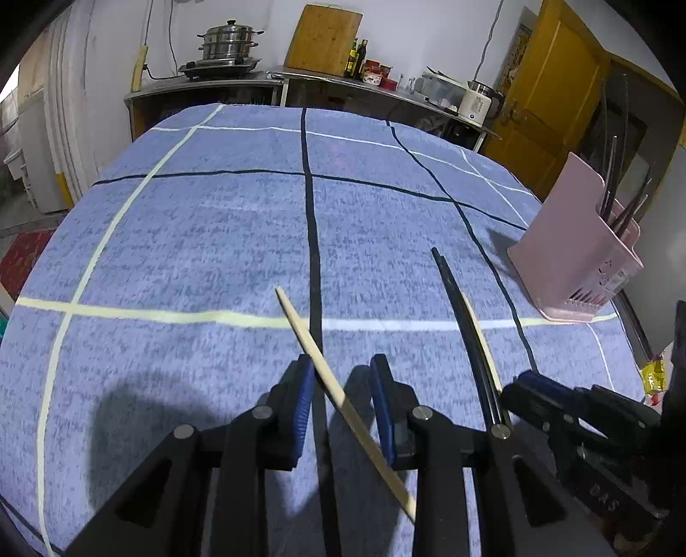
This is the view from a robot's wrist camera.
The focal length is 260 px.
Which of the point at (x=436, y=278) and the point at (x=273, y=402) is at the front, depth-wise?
the point at (x=273, y=402)
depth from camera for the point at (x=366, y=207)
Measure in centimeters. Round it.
approximately 22 centimeters
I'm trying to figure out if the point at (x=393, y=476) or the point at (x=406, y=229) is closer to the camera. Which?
the point at (x=393, y=476)
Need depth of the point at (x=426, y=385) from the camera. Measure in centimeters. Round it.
approximately 13 centimeters
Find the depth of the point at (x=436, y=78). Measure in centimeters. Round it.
approximately 98 centimeters
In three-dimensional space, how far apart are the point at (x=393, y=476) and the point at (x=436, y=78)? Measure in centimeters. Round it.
approximately 159 centimeters
